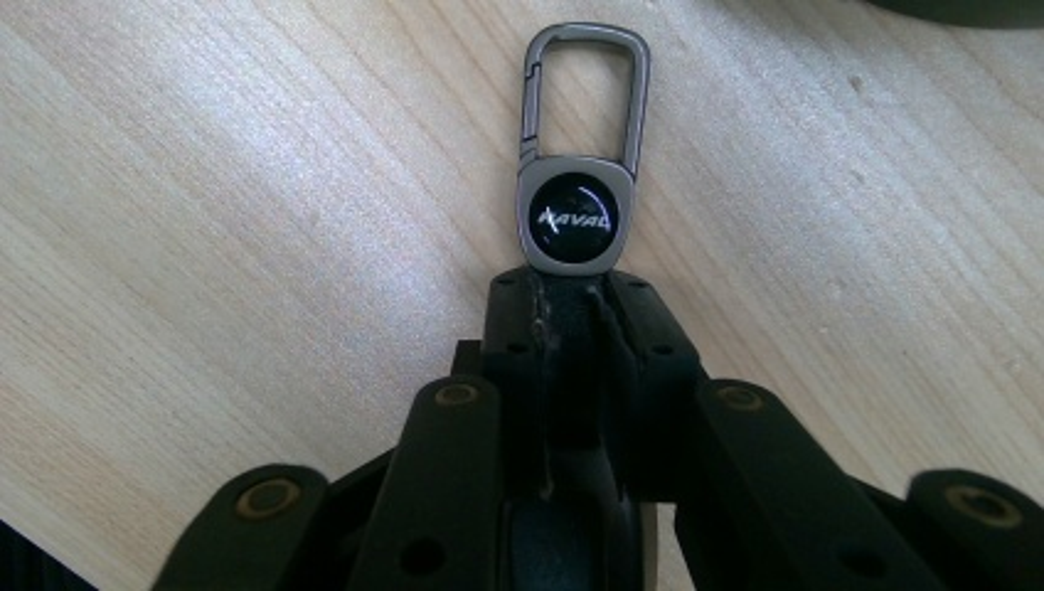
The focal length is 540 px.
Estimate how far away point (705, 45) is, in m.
0.095
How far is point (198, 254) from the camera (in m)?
0.106
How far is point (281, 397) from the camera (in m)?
0.114
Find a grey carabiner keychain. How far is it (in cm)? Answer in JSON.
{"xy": [574, 188], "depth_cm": 8.1}
